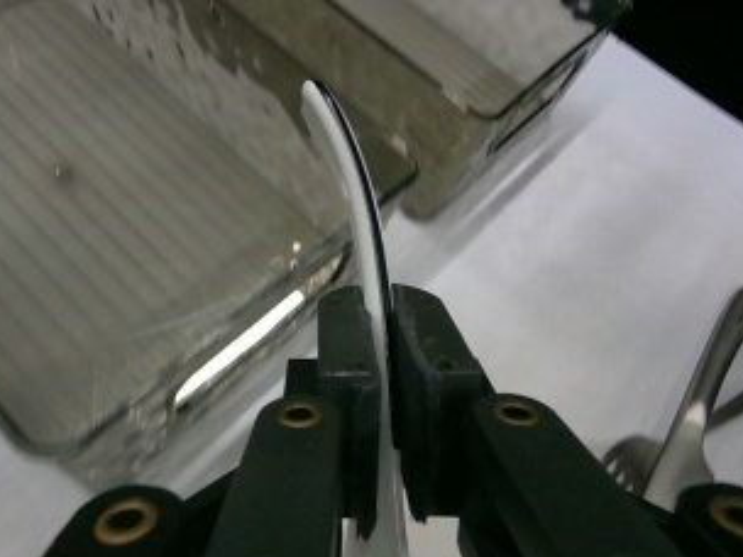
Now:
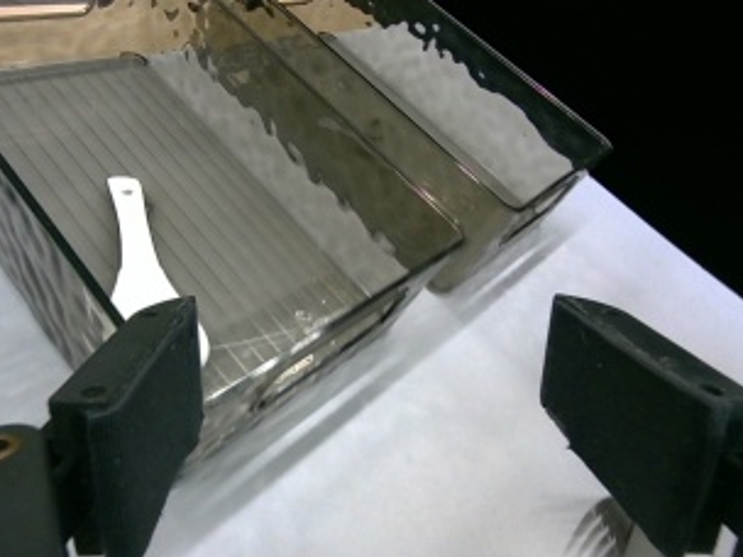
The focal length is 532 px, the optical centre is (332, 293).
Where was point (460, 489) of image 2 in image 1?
hidden
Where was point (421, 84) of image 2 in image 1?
out of view
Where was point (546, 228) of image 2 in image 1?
[557, 117]
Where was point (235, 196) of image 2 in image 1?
[171, 142]
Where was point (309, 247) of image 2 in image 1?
[261, 191]
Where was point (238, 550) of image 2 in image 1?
hidden
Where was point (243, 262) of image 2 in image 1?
[183, 222]
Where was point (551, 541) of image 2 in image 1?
hidden
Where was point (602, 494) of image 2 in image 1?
[619, 435]
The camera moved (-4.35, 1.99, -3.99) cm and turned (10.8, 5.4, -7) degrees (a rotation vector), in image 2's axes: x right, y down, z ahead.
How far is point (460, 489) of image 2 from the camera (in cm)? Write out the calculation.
Match in image 1: hidden, so can't triangulate
Depth by eye ~ 25.0 cm
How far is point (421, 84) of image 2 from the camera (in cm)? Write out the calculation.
Match in image 1: out of view, so can't triangulate
Depth by eye ~ 43.8 cm
